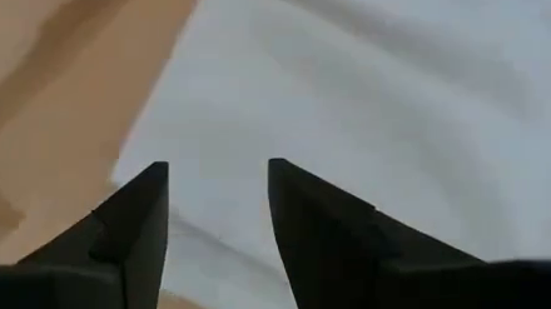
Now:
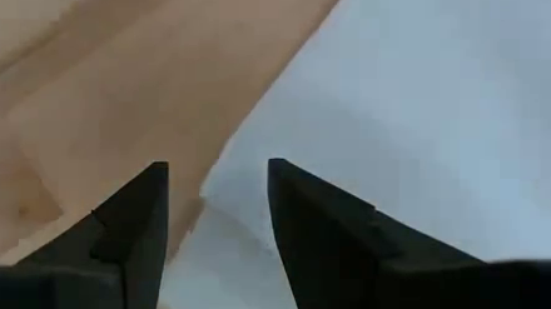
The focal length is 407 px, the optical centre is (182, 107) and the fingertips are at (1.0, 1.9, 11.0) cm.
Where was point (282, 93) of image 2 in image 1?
[160, 104]
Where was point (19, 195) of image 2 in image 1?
out of view
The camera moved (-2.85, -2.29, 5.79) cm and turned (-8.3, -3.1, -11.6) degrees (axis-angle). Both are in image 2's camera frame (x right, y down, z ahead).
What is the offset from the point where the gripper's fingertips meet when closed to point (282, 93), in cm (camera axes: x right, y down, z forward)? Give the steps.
In image 1: (160, 104)
Lens distortion: small
Corrected for the turn = (160, 104) rotated by (8.3, 3.1, 11.6) degrees = (189, 43)
Parallax in x = 189 - 282 = -93 px
Pixels from centre = 189 - 182 = 7 px
Depth = (focal length × move right - pixels from centre × move ahead) / parallax = (407 × (-2.85) - 7 × 5.79) / (-93) = (-1159.95 - 40.53) / (-93) = -1200.48 / (-93) = 12.9 cm
Right of the camera = (x - centre x) × depth / focal length = (282 - 182) × 12.9 / 407 = 3.2 cm
Down from the camera = (y - centre y) × depth / focal length = (93 - 107) × 12.9 / 407 = -0.4 cm
Offset = (right, down, depth) - fingertips = (3.2, -0.4, 12.9) - (1.0, 1.9, 11.0) = (2.2, -2.3, 1.9) cm
If I closed now, would that point be between the fingertips? no
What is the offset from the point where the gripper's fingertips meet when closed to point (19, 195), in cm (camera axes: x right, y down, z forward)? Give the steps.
In image 1: out of view, so can't triangulate
Estimated depth ≈ 11.9 cm
Right of the camera = (x - centre x) × depth / focal length = (19 - 182) × 11.9 / 407 = -4.8 cm
Down from the camera = (y - centre y) × depth / focal length = (195 - 107) × 11.9 / 407 = 2.6 cm
Offset = (right, down, depth) - fingertips = (-4.8, 2.6, 11.9) - (1.0, 1.9, 11.0) = (-5.8, 0.7, 0.9) cm
If I closed now, would that point be between the fingertips? no
